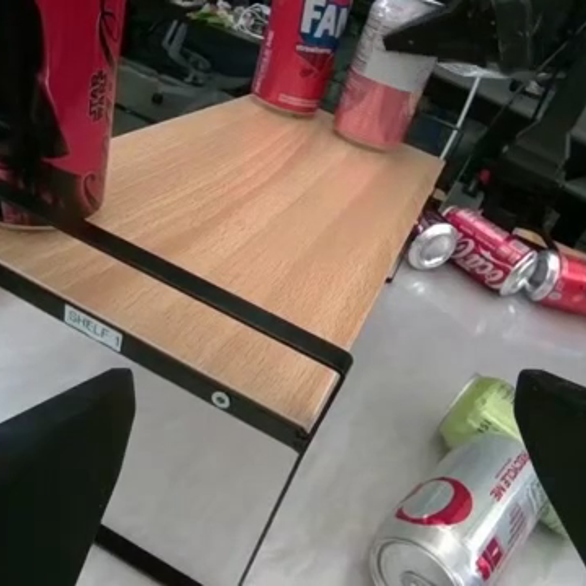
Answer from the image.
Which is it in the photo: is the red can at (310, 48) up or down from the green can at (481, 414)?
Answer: Up.
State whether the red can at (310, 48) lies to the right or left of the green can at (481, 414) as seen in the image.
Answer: Left.
